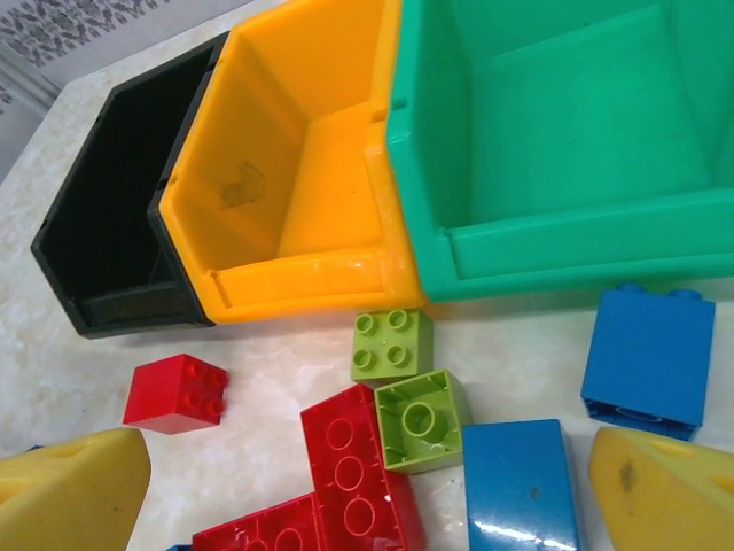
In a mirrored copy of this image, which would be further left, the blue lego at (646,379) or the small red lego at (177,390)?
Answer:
the blue lego
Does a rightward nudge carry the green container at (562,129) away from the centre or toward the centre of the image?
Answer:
away from the centre
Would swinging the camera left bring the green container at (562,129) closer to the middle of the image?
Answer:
no
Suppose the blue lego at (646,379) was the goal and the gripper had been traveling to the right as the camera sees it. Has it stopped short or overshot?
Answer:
stopped short
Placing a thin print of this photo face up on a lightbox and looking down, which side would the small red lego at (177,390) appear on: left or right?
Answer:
left
